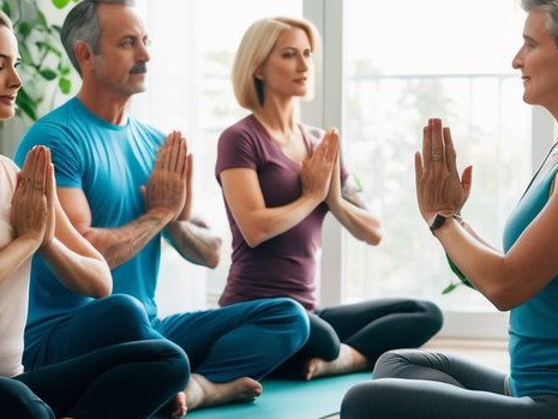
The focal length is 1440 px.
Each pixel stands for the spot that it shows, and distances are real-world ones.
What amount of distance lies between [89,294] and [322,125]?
2731 mm

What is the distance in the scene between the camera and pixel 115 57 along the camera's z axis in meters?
3.86

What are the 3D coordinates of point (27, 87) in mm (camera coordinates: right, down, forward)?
(-986, -479, 5616)

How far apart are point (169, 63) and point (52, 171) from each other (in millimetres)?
2901

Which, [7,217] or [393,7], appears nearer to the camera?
[7,217]

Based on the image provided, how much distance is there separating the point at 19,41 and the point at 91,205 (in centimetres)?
189

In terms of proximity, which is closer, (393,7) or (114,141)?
(114,141)

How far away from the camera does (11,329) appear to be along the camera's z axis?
2878 millimetres

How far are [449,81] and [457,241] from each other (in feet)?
10.5

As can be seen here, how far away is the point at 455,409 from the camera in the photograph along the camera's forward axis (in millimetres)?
2611

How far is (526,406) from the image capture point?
262 centimetres

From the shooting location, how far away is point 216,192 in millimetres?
5901

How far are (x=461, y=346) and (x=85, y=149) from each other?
2.26m

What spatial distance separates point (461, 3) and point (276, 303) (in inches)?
82.0

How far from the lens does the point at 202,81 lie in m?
5.88

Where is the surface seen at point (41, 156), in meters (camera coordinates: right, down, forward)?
(-0.47, -0.11, 2.86)

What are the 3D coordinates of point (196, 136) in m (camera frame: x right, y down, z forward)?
(-0.33, -0.29, 5.70)

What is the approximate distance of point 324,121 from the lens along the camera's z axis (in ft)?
19.2

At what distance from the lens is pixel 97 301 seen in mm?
3359

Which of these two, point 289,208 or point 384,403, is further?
point 289,208

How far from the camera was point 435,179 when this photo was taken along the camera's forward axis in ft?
8.87

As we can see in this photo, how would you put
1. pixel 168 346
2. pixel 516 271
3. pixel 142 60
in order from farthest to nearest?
pixel 142 60 > pixel 168 346 > pixel 516 271

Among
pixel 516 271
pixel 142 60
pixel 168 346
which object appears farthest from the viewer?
pixel 142 60
